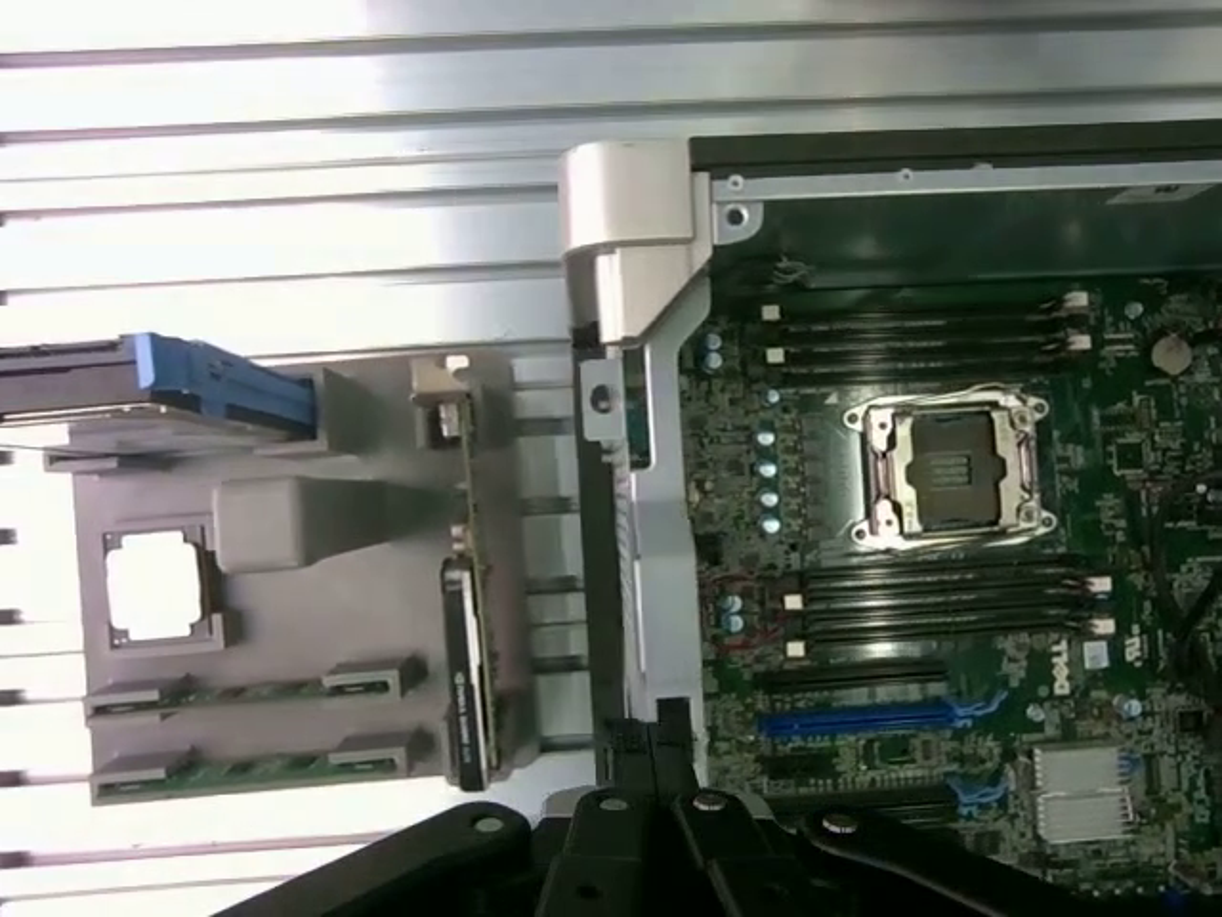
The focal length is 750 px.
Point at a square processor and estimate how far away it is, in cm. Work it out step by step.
Pixel: (948, 457)
Opposite edges: (865, 474), (1035, 463)
Size in pixels = √((1035 − 865)² + (474 − 463)²) = 170 px
True size ≈ 8.4 cm
Distance = focal length × true size / size in pixels = 750 × 8.4 / 170 = 37.1 cm
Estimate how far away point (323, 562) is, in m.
0.367
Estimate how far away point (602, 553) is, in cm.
36.3
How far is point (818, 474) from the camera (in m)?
0.359
